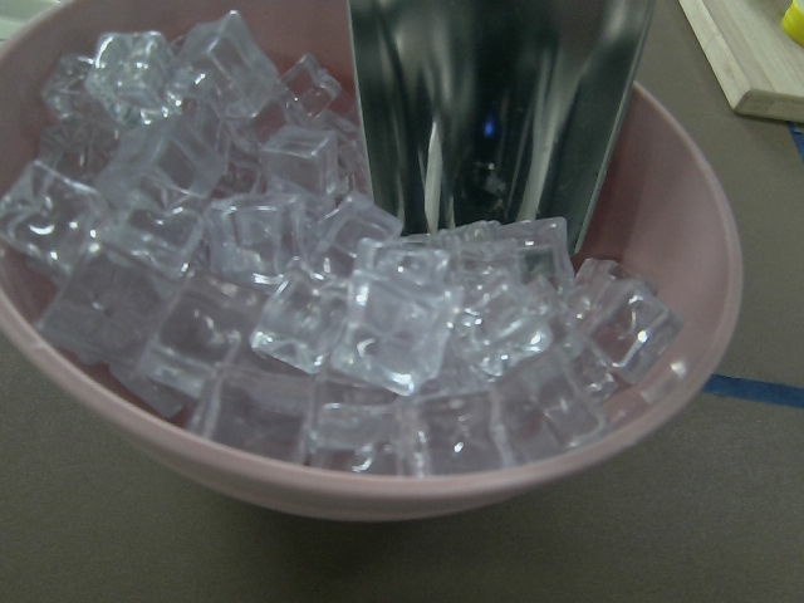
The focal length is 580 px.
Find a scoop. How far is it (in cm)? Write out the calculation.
Location: (503, 114)
Endpoints: (363, 127), (619, 127)
Size in pixels = 619 - 363 = 256 px
True size ~ 8.7 cm
Distance from the camera = focal length * true size / size in pixels = 580 * 8.7 / 256 = 19.7 cm
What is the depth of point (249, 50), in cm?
20.4
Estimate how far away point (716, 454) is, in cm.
23.2
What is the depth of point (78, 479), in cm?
18.9
